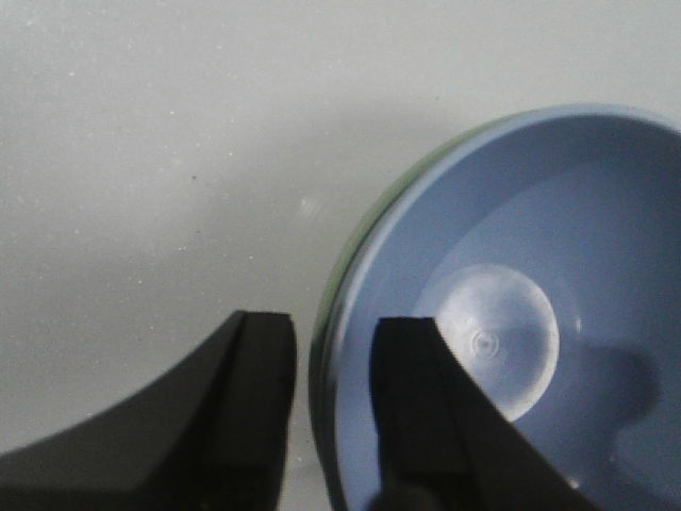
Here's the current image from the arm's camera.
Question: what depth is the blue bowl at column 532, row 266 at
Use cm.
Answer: I'd say 17.1 centimetres.

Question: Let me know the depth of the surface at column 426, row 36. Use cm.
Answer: Close to 18.2 centimetres.

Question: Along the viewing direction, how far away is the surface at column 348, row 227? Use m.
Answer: Approximately 0.180 metres.

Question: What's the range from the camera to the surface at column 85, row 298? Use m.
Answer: It's about 0.170 metres away.

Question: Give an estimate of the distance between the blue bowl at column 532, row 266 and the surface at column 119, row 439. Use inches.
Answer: 5.5 inches

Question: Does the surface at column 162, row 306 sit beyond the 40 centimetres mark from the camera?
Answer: no

